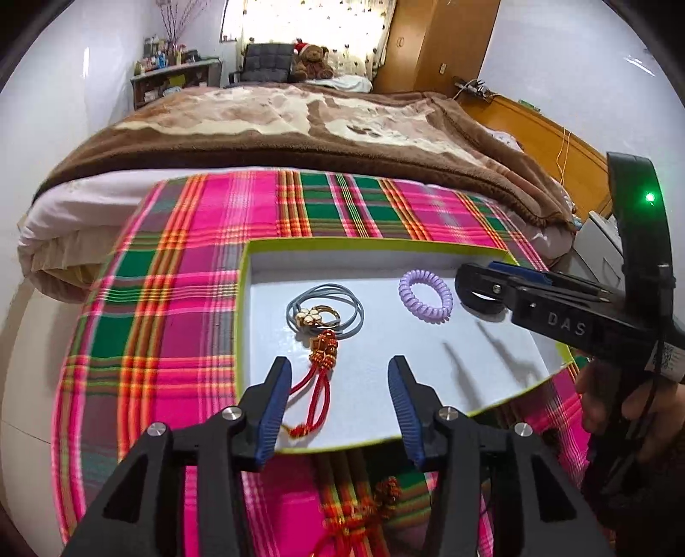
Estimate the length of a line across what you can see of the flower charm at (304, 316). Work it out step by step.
True size ≈ 1.7 cm
Edge pixels: (295, 317), (321, 316)
Apparent size = √((321 − 295)² + (317 − 316)²) = 26 px
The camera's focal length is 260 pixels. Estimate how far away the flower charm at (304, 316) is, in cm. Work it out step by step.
Distance from the camera = focal length × true size ÷ apparent size = 260 × 1.7 ÷ 26 = 17.0 cm
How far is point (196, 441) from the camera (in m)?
0.06
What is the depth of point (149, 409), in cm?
12.4
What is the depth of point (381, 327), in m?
0.20
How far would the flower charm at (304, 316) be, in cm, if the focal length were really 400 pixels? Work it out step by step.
Distance from the camera = focal length × true size ÷ apparent size = 400 × 1.7 ÷ 26 = 26.2 cm
